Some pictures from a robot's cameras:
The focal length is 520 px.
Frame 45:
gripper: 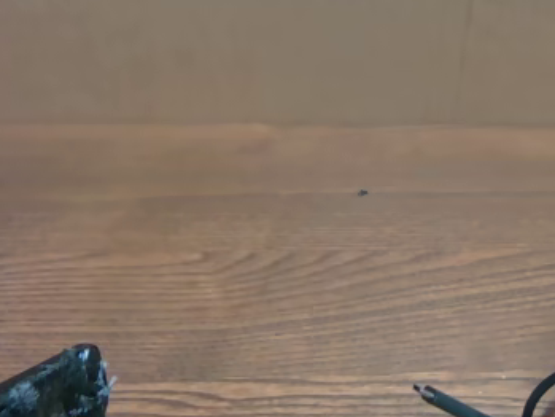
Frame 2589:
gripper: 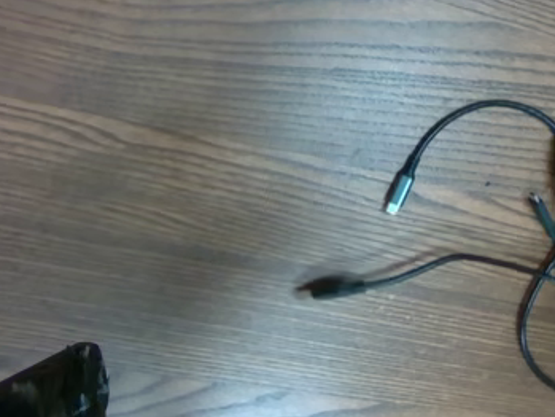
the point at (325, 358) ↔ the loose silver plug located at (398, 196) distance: 13cm.
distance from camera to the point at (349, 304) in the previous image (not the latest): 35cm.
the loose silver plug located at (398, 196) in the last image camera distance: 35cm.
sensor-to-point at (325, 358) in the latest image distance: 37cm.
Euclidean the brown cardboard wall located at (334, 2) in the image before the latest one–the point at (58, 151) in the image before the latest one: 33cm.
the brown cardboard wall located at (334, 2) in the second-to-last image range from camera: 55cm.
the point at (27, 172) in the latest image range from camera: 35cm.
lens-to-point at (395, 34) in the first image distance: 56cm.
